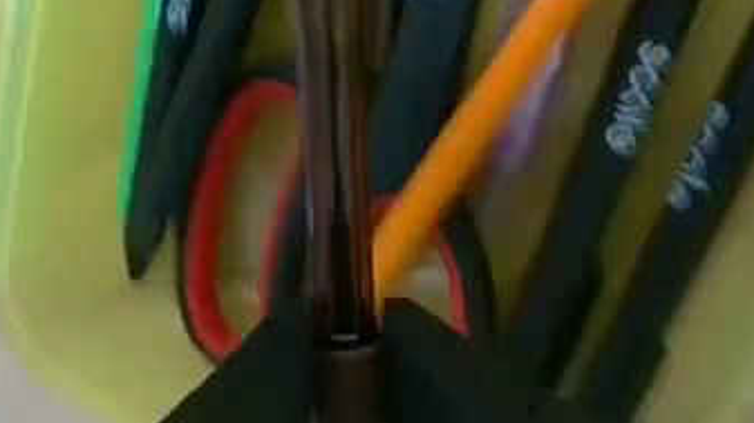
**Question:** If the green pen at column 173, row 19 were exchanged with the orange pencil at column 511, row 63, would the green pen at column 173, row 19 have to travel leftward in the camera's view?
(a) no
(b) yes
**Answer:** (a) no

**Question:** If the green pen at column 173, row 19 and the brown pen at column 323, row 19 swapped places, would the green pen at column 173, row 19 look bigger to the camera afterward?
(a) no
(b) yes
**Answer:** (b) yes

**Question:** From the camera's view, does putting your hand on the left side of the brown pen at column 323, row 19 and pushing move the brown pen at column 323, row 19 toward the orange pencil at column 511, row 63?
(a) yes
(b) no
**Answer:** (a) yes

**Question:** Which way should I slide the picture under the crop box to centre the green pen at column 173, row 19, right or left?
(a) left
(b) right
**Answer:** (b) right

